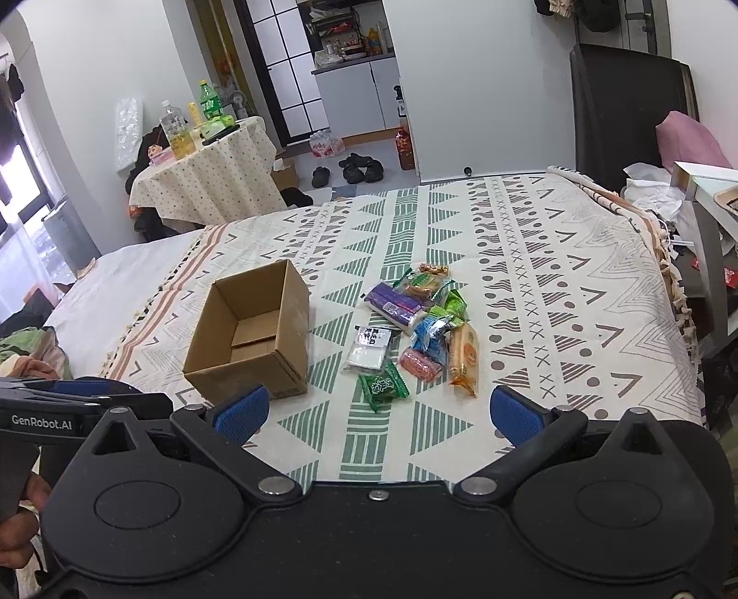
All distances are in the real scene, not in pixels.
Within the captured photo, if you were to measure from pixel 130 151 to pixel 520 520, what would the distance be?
7.278ft

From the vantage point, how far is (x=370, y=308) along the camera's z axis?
1.838ft

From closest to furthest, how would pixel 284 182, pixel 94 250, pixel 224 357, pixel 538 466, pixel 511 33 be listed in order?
pixel 538 466 → pixel 224 357 → pixel 511 33 → pixel 94 250 → pixel 284 182

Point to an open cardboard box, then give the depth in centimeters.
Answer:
[251,339], 55.9 centimeters

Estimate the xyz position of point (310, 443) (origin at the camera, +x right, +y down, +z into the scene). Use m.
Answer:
(-0.088, 0.179, 0.409)

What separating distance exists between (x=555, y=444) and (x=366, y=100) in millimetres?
3052

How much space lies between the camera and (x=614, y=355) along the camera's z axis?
0.37 metres

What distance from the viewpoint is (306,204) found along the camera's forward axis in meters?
1.96

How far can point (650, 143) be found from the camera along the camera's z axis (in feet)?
1.99

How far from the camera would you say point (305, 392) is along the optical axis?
1.523 feet

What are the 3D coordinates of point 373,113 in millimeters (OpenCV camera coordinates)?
(-45, -1631, 2637)

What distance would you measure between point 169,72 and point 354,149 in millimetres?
1676

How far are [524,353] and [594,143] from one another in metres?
0.61

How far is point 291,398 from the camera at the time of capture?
0.46m

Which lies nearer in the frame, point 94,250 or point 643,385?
point 643,385

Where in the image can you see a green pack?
[383,386]

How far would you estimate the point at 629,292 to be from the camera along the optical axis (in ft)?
1.39

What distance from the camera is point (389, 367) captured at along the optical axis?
0.44m

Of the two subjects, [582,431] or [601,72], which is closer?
[582,431]
